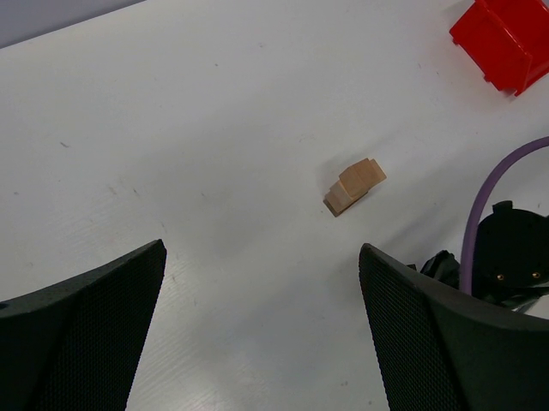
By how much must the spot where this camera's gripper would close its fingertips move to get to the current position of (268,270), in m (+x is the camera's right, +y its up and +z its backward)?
(0.000, -0.064, -0.288)

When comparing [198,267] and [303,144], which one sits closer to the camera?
[198,267]

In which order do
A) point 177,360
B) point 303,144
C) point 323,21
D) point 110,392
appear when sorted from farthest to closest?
point 323,21
point 303,144
point 177,360
point 110,392

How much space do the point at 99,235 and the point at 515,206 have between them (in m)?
0.62

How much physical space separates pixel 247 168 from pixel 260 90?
0.13 meters

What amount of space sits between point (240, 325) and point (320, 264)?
0.13 m

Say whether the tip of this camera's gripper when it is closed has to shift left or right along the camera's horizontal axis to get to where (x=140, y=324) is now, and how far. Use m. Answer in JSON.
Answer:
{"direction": "left", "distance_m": 0.043}

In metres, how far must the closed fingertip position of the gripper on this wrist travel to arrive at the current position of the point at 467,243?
0.19

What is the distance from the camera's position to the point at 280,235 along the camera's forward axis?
453 millimetres

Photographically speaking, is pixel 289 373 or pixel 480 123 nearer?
pixel 289 373

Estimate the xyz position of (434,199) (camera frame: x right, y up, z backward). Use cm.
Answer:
(24.8, 1.2, -51.4)

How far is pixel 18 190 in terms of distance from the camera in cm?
40.5

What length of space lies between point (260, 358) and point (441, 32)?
0.64 metres

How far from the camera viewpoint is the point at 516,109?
1.960 ft

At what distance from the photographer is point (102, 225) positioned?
0.41 m

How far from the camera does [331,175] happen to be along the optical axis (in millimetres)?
491

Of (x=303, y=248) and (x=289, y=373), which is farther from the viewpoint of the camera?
(x=303, y=248)

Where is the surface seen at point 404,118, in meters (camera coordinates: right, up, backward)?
(0.214, 0.145, -0.544)

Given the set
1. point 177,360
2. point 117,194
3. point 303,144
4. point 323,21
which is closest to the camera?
point 177,360

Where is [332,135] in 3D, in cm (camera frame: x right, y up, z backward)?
(9.0, 10.9, -50.9)

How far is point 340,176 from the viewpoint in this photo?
404 millimetres

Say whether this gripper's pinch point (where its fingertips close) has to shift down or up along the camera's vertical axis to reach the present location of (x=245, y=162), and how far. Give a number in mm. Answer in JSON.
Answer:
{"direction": "up", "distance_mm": 81}

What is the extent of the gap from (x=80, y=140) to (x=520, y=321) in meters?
0.49

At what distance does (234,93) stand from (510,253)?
0.40 meters

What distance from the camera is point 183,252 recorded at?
42.3 centimetres

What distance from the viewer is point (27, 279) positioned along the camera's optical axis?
382 millimetres

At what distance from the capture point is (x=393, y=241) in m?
0.48
